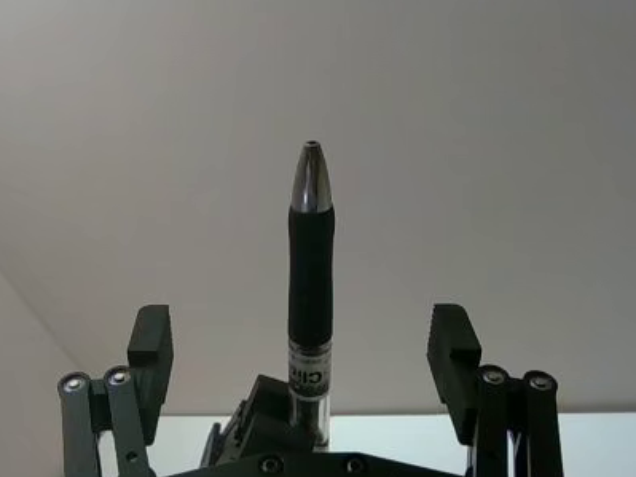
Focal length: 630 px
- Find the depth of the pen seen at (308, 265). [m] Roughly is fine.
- 0.16 m
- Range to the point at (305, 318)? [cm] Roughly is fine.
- 16 cm
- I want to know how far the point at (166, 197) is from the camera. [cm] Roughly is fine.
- 59 cm
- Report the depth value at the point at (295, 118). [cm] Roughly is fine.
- 46 cm
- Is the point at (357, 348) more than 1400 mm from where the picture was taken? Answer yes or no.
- no
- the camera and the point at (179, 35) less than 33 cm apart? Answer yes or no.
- no
